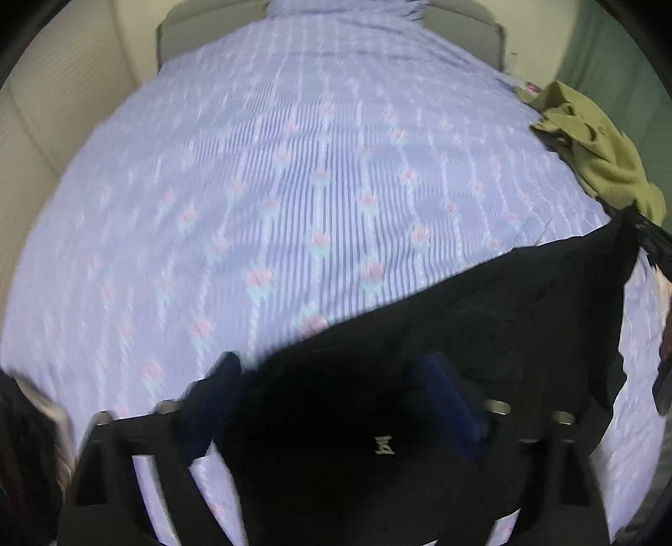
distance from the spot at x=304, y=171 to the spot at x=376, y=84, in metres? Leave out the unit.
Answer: 0.329
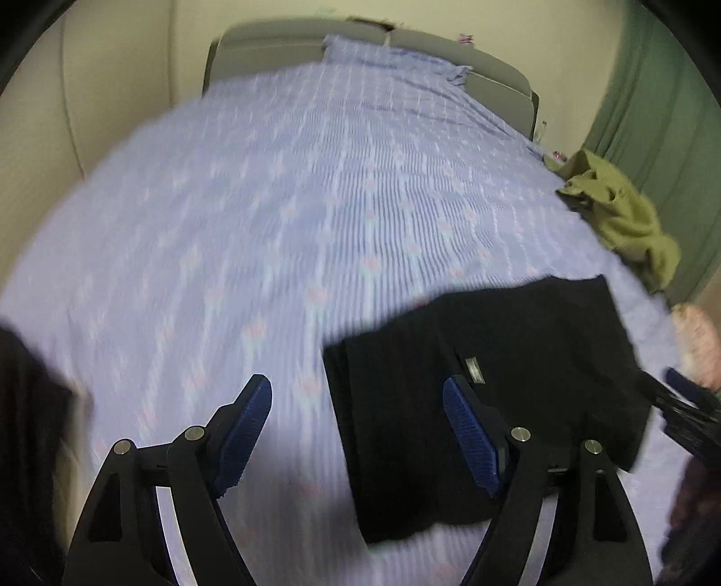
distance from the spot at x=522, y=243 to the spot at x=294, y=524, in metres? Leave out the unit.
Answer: 0.480
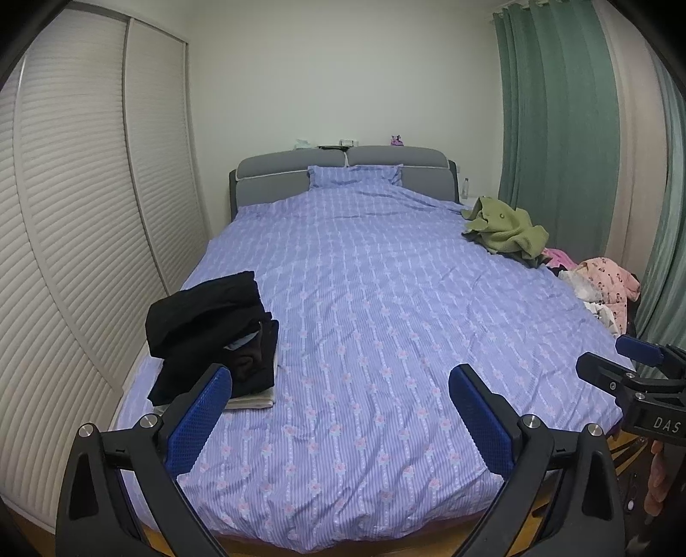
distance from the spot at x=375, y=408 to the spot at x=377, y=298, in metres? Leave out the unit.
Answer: 0.394
